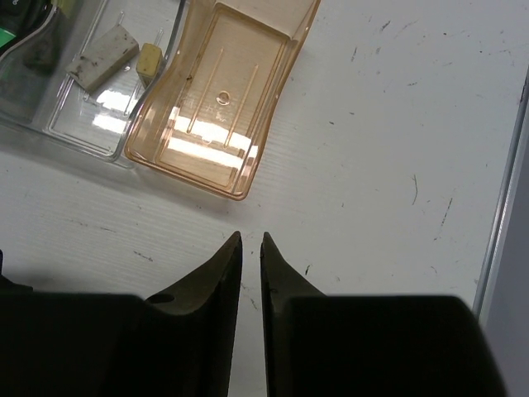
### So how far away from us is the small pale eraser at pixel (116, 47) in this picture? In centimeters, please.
24.8

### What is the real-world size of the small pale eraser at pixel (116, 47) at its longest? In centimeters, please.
5.5

